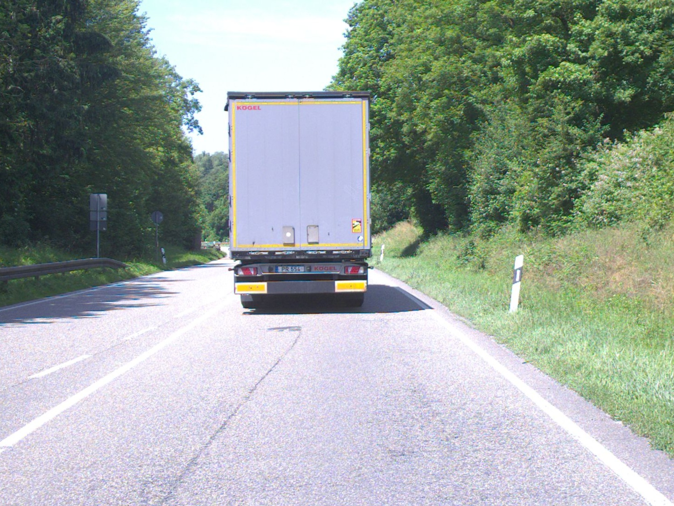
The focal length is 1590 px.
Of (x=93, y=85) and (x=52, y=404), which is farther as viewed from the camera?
(x=93, y=85)

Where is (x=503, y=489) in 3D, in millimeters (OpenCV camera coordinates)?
(985, 1389, 9442)

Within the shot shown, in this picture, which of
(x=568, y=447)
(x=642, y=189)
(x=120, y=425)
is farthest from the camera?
(x=642, y=189)

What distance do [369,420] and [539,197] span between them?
42718 mm

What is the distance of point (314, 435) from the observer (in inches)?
467

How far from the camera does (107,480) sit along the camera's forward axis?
968cm

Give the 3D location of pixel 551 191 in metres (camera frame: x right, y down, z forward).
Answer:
(7.33, -2.08, 54.24)

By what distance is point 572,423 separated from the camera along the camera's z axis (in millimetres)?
12643

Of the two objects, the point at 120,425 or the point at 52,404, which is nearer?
the point at 120,425

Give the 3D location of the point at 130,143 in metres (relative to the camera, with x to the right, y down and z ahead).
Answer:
(-9.37, -4.95, 72.57)

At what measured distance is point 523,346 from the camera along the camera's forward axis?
20519 mm

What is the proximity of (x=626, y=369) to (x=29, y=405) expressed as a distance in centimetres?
592

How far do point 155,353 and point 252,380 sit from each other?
3.89 metres

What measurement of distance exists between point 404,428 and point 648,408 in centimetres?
232

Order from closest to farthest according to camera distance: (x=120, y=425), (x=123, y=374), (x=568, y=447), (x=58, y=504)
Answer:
1. (x=58, y=504)
2. (x=568, y=447)
3. (x=120, y=425)
4. (x=123, y=374)

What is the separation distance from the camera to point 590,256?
35.4 meters

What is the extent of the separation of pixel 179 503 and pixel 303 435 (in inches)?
114

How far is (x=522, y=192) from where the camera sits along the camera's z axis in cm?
6035

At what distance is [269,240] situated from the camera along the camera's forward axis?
27811 millimetres

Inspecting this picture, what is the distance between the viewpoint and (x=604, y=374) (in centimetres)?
1607

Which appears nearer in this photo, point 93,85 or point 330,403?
point 330,403

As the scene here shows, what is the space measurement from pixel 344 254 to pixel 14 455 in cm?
1717

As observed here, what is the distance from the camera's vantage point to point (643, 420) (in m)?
12.4
